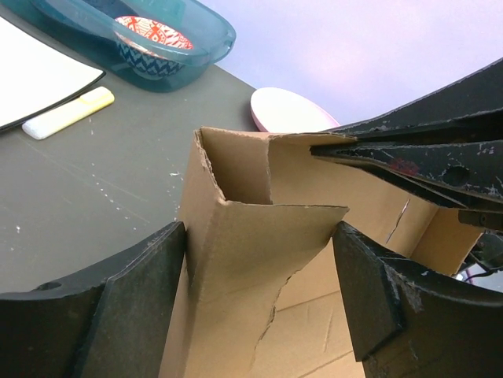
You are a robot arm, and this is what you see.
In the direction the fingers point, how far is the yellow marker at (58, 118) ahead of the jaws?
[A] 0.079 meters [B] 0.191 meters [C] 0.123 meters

B

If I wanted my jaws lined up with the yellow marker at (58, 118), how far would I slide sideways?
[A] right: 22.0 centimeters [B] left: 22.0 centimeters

B

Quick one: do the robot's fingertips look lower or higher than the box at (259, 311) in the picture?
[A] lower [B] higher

B

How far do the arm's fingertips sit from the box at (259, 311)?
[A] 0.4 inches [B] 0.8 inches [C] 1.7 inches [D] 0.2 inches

C

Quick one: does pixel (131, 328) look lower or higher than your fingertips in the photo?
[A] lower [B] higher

A

